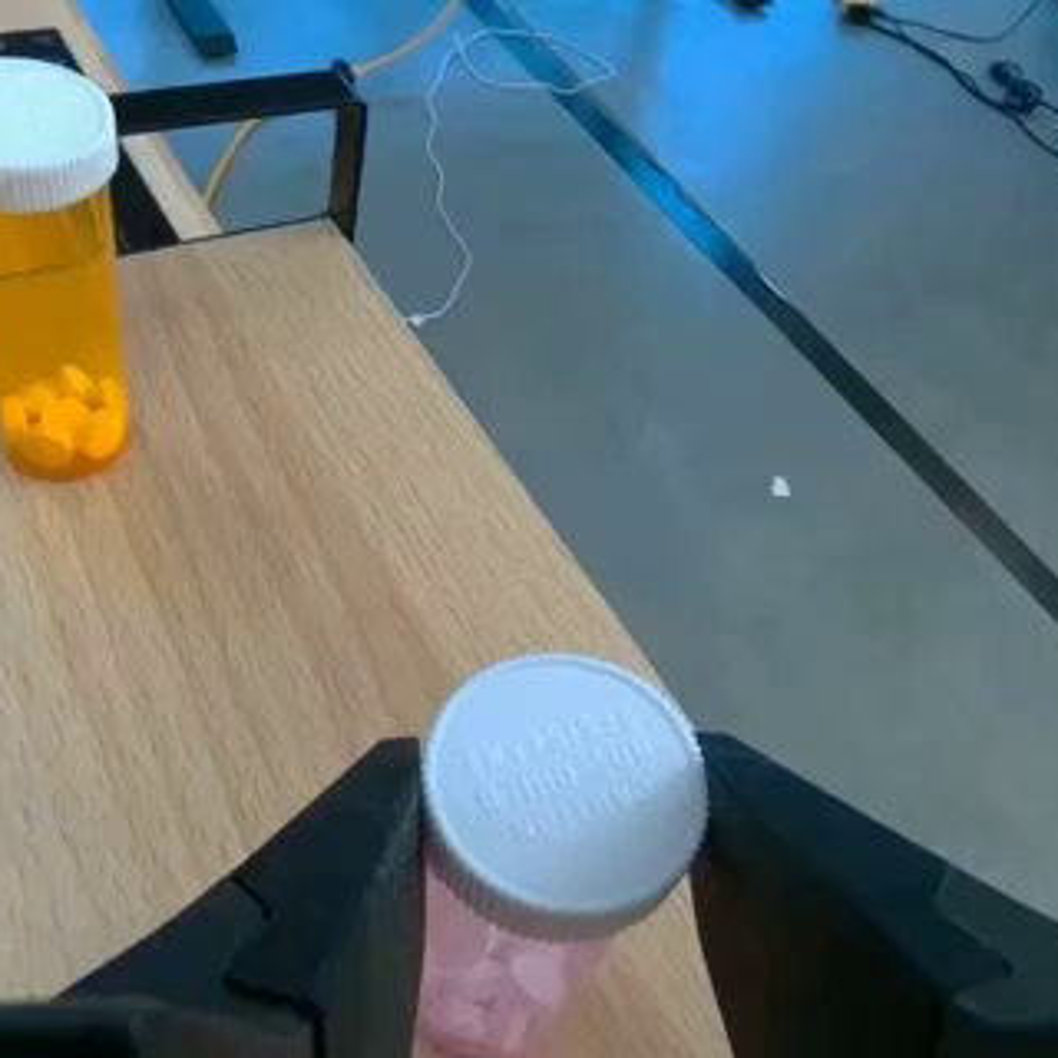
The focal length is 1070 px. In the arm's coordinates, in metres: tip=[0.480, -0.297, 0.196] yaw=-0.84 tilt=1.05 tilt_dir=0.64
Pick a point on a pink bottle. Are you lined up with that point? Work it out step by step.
Pink bottle: at (560, 745)
Going straight down, the gripper lands at: (571, 776)
Error right in the picture: about -0.003 m
Error up in the picture: about -0.002 m
Picture right, in the arm's axes = (cos(yaw), sin(yaw)) = (cos(-0.84), sin(-0.84)) = (0.667, -0.745)
Picture up, in the arm's axes = (-sin(yaw), cos(yaw)) = (0.745, 0.667)
Move = error right * picture right + error up * picture up = -0.003 * (0.667, -0.745) + (-0.002) * (0.745, 0.667) = (-0.003, 0.001) m
Target = tip + move = (0.480, -0.297) + (-0.003, 0.001) = (0.477, -0.296) m
Length of the move = sqrt((-0.003)^2 + 0.001^2) = 0.003 m
Lined up (within 0.02 m)? 0.003 < 0.02, so yes
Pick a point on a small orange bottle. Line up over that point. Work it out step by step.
Small orange bottle: at (8, 120)
Going straight down, the gripper lands at: (571, 776)
Error right in the picture: about -0.074 m
Error up in the picture: about 0.079 m
Picture right, in the arm's axes = (cos(yaw), sin(yaw)) = (cos(-0.84), sin(-0.84)) = (0.667, -0.745)
Picture up, in the arm's axes = (-sin(yaw), cos(yaw)) = (0.745, 0.667)
Move = error right * picture right + error up * picture up = -0.074 * (0.667, -0.745) + 0.079 * (0.745, 0.667) = (0.009, 0.108) m
Target = tip + move = (0.480, -0.297) + (0.009, 0.108) = (0.489, -0.189) m
Length of the move = sqrt(0.009^2 + 0.108^2) = 0.108 m
Lined up to begin with (within 0.02 m)? 0.108 >= 0.02, so no
